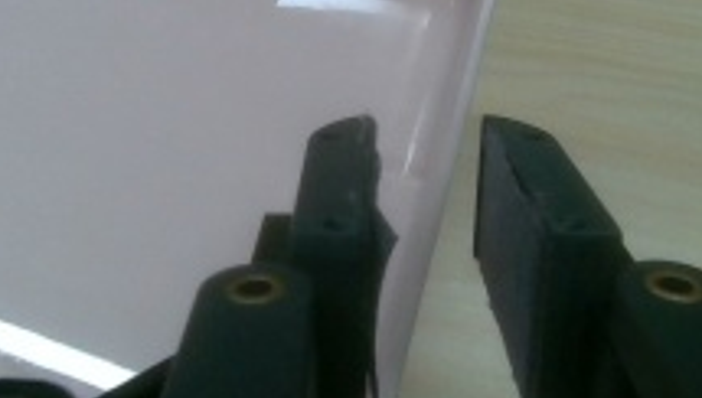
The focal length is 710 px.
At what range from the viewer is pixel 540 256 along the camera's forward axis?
76 mm

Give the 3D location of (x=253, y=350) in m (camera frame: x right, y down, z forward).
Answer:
(-0.008, 0.013, 0.063)

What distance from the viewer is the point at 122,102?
220 mm

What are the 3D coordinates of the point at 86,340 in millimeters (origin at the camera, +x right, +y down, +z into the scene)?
(-73, 39, 200)

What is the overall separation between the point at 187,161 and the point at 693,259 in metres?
0.16

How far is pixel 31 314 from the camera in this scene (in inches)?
7.97

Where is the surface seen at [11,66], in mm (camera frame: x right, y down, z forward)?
(-109, -43, 226)

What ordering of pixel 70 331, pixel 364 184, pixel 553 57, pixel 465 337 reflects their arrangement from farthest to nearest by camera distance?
pixel 553 57 > pixel 465 337 > pixel 70 331 > pixel 364 184

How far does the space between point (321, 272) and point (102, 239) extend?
0.15m

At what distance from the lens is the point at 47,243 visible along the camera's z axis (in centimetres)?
20.7

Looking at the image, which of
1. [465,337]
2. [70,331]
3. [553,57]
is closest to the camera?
[70,331]

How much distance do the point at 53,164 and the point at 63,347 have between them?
54mm

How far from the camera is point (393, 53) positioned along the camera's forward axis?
220 mm

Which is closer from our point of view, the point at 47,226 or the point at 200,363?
the point at 200,363

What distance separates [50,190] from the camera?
212mm

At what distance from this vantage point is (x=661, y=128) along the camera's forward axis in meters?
0.24

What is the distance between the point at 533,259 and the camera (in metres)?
0.08

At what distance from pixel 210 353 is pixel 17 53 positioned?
0.20m

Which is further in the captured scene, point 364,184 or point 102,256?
point 102,256

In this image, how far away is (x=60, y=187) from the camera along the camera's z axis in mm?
212

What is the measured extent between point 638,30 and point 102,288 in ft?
0.65

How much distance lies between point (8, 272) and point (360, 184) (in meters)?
0.16
